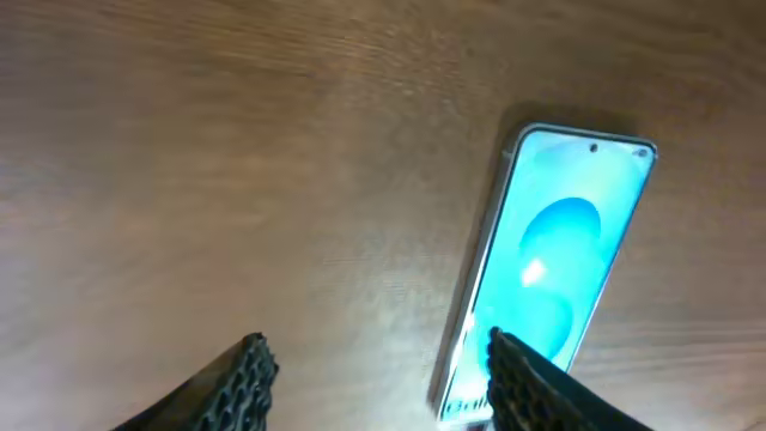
Tell me whether the jaws would still fall short of the phone located at (572, 174) once pushed 2.9 centimeters along their axis.
Yes.
Say whether the phone located at (572, 174) is left of the gripper.
No.
